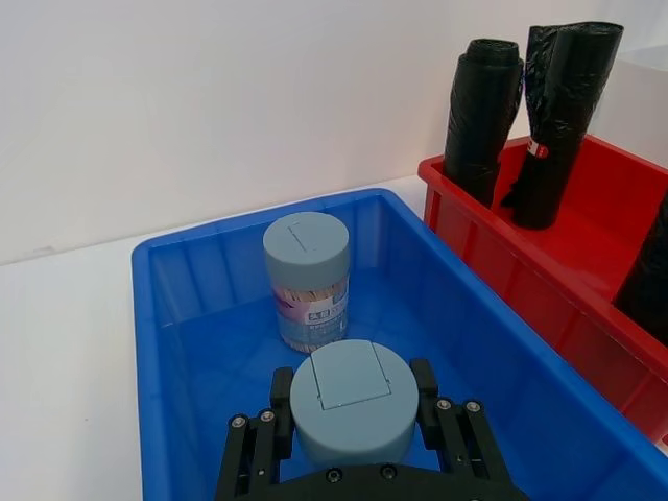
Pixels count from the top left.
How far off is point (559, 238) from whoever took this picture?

373 millimetres

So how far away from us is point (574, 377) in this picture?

177 millimetres

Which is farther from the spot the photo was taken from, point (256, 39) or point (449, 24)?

point (449, 24)

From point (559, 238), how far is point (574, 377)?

229 millimetres

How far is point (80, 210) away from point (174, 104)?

121 millimetres

